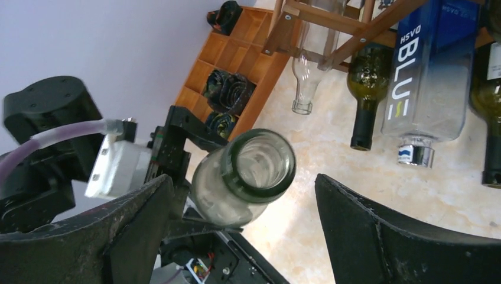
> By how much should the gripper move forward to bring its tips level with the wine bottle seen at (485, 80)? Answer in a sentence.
Along the gripper's pointing direction, the wine bottle seen at (485, 80) lies ahead of the fingertips by 0.164 metres.
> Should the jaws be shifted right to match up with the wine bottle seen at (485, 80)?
Yes.
